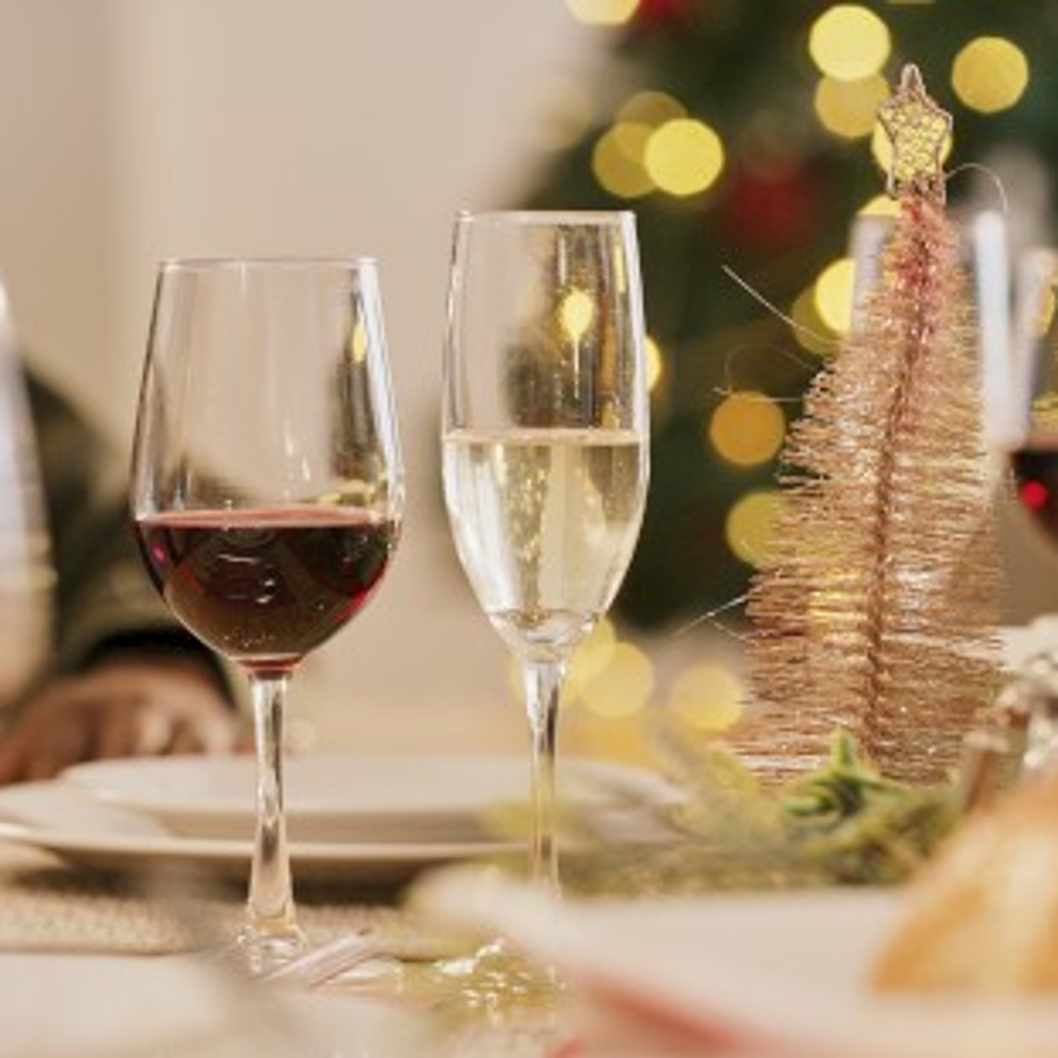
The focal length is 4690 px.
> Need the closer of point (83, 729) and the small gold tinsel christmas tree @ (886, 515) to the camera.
the small gold tinsel christmas tree @ (886, 515)
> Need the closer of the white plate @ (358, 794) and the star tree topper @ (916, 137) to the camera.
the star tree topper
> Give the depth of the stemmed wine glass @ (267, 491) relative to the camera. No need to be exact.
around 5 feet
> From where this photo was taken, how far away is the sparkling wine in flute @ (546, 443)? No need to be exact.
around 5 feet
